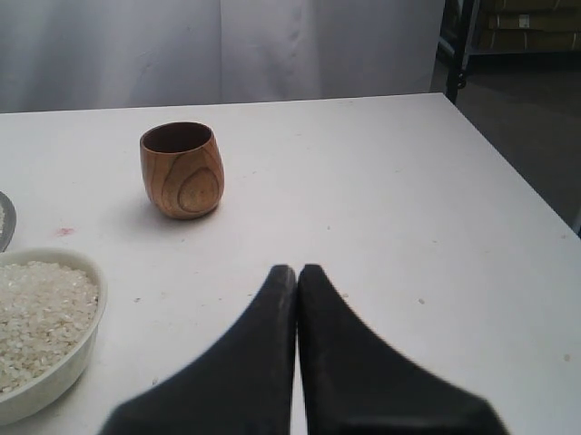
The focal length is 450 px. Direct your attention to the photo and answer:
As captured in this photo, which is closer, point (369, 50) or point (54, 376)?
point (54, 376)

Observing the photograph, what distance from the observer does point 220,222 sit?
0.435 meters

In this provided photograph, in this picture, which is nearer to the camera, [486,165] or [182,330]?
[182,330]

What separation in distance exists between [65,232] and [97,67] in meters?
0.488

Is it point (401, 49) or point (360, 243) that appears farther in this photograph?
point (401, 49)

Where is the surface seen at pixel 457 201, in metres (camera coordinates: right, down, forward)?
(0.172, 0.002, 0.461)

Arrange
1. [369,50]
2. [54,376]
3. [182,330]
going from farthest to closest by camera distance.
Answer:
[369,50]
[182,330]
[54,376]

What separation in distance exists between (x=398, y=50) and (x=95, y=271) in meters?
0.749

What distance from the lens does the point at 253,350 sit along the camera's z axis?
7.6cm

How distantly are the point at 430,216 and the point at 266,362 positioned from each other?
39.6 cm

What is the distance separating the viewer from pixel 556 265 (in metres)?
0.383

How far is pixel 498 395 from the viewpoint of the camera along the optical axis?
284mm

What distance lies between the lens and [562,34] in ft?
10.149

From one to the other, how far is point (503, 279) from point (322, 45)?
0.593m

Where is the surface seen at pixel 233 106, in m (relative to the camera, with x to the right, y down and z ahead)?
(-0.084, -0.140, 0.673)

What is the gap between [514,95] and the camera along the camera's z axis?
2895mm

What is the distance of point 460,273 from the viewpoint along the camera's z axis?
0.375m

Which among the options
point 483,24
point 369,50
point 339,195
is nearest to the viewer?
point 339,195

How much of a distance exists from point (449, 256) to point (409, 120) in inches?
11.20

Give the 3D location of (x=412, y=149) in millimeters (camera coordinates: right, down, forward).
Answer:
(152, -61, 553)

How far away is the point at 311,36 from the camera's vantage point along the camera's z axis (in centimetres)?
81.3

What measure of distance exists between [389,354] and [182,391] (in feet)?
0.108

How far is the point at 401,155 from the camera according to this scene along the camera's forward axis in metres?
0.543
